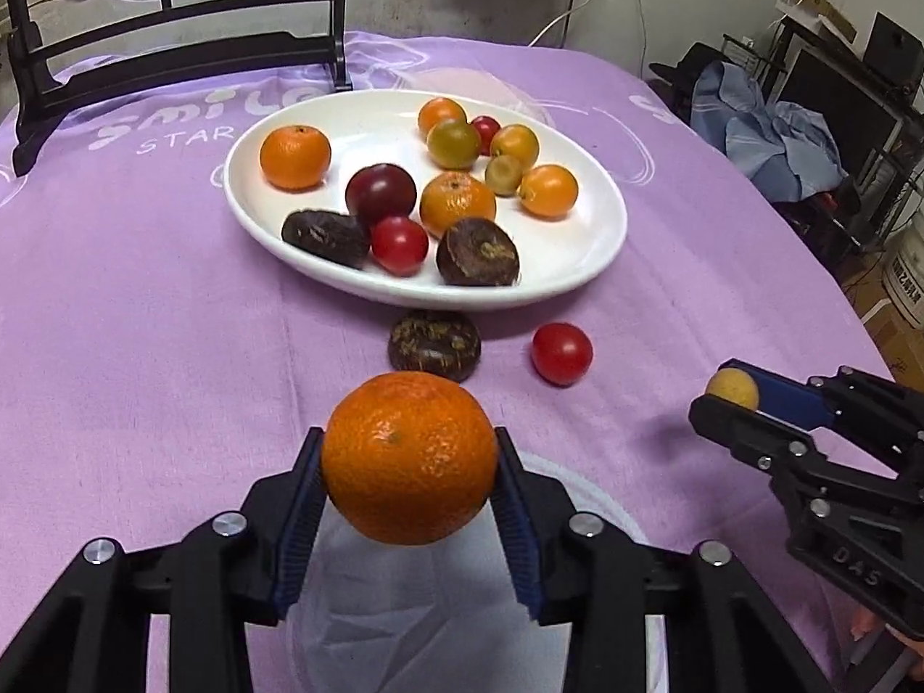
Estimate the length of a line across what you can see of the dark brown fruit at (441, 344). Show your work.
Actual span ≈ 4.1 cm
Endpoints: (390, 334), (480, 352)
Span in pixels = √((480 - 390)² + (352 - 334)²) = 92 px
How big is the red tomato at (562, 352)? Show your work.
Actual span ≈ 3.0 cm
Endpoints: (562, 323), (562, 385)
Span in pixels = 385 - 323 = 62 px
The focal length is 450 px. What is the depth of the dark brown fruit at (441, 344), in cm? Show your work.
Distance = focal length · actual span / span in pixels = 450 · 4.1 / 92 = 20.1 cm
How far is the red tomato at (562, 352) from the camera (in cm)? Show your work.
Distance = focal length · actual span / span in pixels = 450 · 3.0 / 62 = 21.8 cm
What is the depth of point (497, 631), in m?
0.140
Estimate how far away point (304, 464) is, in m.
0.101
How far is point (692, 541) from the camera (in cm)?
16.2
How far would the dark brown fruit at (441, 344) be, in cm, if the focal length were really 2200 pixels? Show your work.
Distance = focal length · actual span / span in pixels = 2200 · 4.1 / 92 = 98.0 cm
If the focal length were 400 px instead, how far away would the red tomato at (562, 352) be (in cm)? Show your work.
Distance = focal length · actual span / span in pixels = 400 · 3.0 / 62 = 19.4 cm
